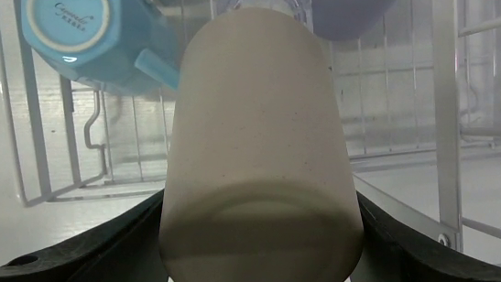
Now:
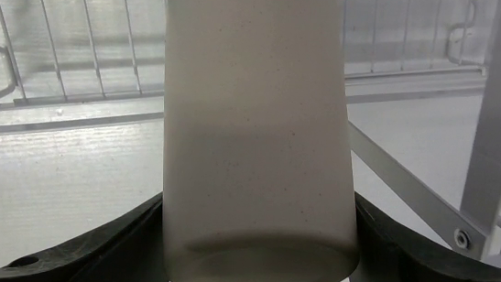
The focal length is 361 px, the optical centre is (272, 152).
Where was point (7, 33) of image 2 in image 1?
[107, 134]
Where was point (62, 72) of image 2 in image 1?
[141, 162]
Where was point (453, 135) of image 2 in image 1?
[480, 209]
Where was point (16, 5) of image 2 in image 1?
[113, 114]
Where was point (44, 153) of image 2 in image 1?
hidden
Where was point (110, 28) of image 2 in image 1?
hidden
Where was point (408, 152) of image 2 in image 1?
hidden
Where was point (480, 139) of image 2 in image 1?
[440, 163]
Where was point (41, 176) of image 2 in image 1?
hidden
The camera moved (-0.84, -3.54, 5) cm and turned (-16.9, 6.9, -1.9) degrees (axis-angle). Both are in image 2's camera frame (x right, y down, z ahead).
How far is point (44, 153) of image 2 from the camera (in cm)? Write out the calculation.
Same point in image 1: hidden, so can't triangulate
Depth ~ 31.3 cm
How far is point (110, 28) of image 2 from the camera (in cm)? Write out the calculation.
Same point in image 1: hidden, so can't triangulate
Depth ~ 28.4 cm
